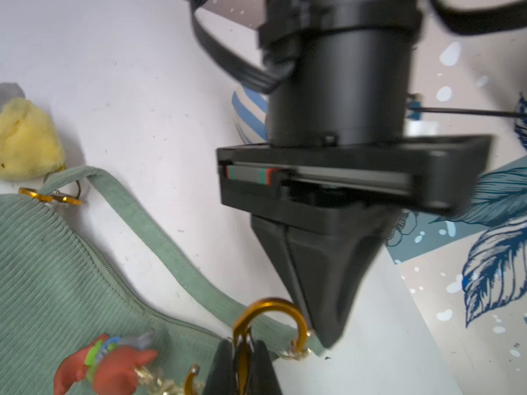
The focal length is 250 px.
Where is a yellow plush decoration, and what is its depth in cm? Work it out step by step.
Location: (22, 151)
Edge pixels: (8, 180), (44, 112)
Size in the image = √((44 − 8)² + (180 − 112)²) = 77 px
Real size ≈ 5.7 cm
Distance from the camera = focal length × real size / size in the image = 250 × 5.7 / 77 = 18.5 cm
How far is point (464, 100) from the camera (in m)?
0.432
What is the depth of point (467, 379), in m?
0.472
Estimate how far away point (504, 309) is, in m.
0.430
